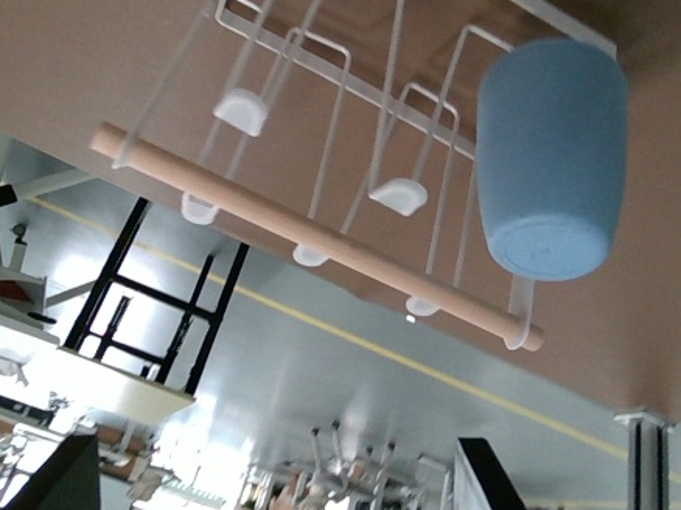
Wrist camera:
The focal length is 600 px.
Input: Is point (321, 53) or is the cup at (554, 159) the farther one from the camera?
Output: Point (321, 53)
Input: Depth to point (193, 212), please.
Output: Around 13.4 inches
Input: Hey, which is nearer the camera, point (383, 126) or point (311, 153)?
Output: Point (383, 126)
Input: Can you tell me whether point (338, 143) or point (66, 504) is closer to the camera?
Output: Point (66, 504)
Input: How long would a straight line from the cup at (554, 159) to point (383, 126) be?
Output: Around 5.5 inches
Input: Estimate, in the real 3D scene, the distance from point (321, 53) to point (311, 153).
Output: Around 4.7 inches
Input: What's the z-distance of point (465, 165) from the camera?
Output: Around 18.9 inches
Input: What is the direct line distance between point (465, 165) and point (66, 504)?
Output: Around 15.8 inches
